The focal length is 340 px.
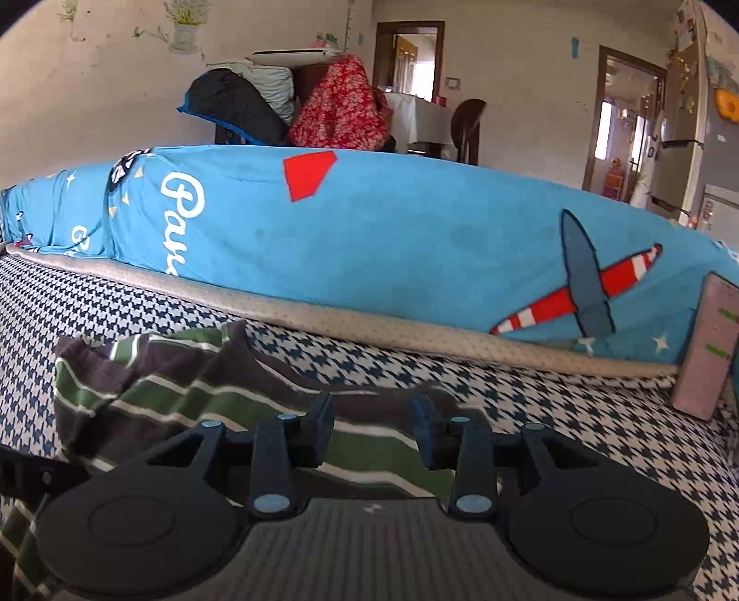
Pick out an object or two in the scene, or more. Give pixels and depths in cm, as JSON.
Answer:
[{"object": "red-striped aeroplane", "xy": [586, 291], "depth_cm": 29.1}]

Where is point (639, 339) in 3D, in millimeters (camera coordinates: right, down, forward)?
(284, 19, 284)

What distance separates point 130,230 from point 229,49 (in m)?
1.74

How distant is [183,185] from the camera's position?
36.7cm

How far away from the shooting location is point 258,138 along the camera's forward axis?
1.27 metres

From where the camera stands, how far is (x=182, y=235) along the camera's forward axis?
385 millimetres

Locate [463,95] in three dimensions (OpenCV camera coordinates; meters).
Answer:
(0.985, -2.440, 3.060)

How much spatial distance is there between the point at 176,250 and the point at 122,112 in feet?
4.50

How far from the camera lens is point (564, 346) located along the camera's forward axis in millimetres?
307

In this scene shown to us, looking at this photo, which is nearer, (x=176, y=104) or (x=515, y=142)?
(x=176, y=104)

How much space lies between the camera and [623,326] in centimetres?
28.6

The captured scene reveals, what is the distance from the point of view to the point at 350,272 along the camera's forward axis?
0.34m

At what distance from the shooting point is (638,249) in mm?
267

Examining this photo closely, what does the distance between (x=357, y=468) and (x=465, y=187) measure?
10.27 inches

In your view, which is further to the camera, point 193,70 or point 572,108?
point 572,108

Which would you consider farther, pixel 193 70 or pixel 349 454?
pixel 193 70

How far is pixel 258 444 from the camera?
3.05 inches

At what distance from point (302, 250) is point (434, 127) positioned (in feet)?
5.39
